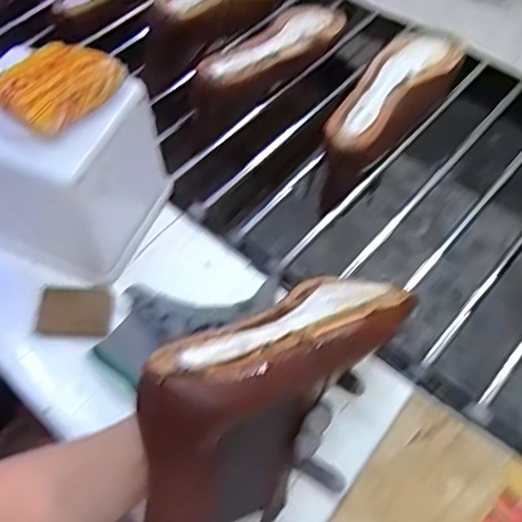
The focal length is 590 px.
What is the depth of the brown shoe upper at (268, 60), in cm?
76.4
